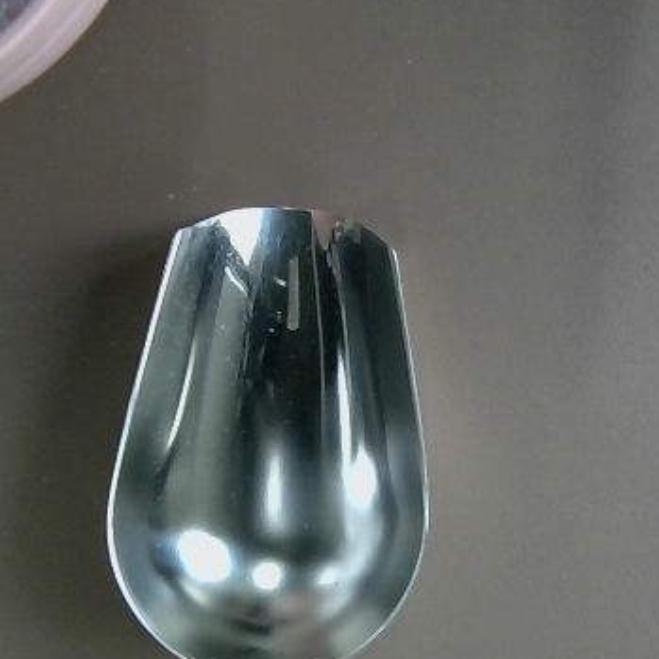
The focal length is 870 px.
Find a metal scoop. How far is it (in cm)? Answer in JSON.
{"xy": [269, 508], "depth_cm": 28.6}
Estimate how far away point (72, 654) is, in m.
0.317
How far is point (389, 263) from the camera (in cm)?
27.0
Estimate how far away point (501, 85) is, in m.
0.285
